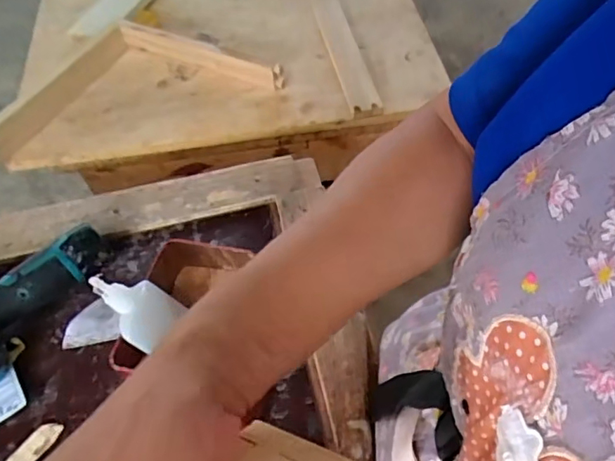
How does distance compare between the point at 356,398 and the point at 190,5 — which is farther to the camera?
the point at 190,5

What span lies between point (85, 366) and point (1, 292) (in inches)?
4.27

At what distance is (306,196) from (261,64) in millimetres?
254

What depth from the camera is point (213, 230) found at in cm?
61.9

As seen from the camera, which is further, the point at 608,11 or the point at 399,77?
the point at 399,77

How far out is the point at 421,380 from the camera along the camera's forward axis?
1.121 feet

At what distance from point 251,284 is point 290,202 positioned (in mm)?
385

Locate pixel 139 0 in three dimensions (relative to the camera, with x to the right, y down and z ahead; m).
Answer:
(-0.276, -0.388, 0.919)

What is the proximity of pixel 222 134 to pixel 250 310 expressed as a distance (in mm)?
560

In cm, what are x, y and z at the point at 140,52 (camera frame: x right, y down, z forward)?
(-24.8, -27.4, 83.8)

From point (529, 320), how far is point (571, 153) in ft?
0.225

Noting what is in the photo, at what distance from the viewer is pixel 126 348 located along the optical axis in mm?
376

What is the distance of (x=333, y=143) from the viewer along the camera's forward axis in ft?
2.608

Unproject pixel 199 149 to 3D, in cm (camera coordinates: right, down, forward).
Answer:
(-14.9, -11.7, 77.5)

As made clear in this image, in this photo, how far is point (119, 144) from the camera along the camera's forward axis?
0.763 m

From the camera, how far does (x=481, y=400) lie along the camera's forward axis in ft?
0.757

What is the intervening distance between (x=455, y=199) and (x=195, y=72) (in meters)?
0.617

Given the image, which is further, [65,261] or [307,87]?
[307,87]

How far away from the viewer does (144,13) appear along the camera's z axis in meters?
0.876

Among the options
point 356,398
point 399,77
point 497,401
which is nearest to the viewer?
point 497,401

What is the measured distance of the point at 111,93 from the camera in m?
0.819

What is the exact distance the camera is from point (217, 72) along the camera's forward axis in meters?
0.802

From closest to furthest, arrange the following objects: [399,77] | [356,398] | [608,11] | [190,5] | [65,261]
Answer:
1. [608,11]
2. [356,398]
3. [65,261]
4. [399,77]
5. [190,5]
